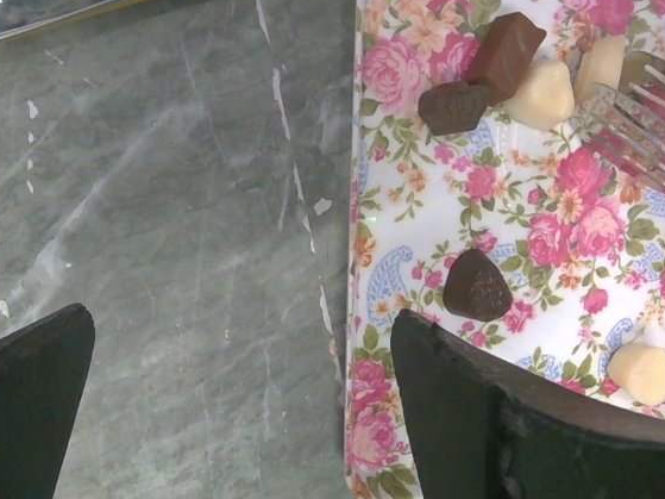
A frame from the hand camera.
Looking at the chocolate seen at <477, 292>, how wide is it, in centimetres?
approximately 3.2 centimetres
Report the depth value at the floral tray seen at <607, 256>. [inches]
approximately 10.7 inches
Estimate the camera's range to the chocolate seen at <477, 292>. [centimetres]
approximately 24.5 centimetres
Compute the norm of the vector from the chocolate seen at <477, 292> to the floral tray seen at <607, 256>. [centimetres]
approximately 8.9 centimetres
